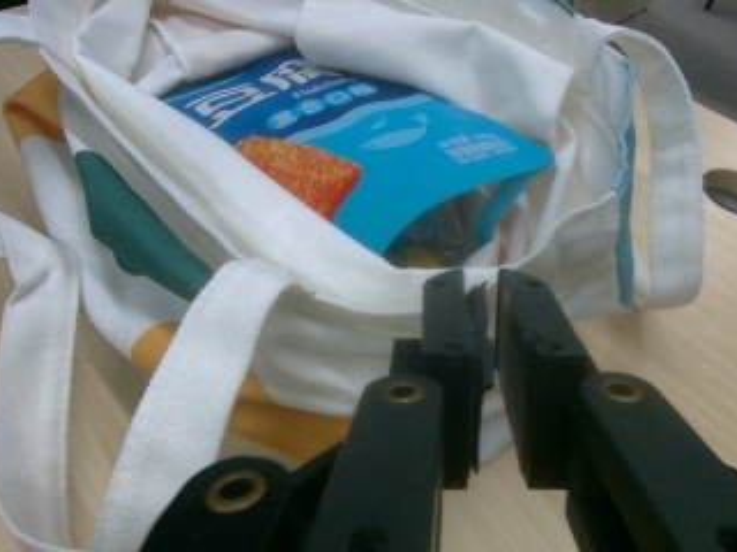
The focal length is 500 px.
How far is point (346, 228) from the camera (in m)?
0.180
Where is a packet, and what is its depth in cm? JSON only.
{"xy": [408, 169], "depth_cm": 19.8}
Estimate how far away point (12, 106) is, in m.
0.248
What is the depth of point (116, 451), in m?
0.218
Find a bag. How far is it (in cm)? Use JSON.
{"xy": [183, 242], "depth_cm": 17.8}
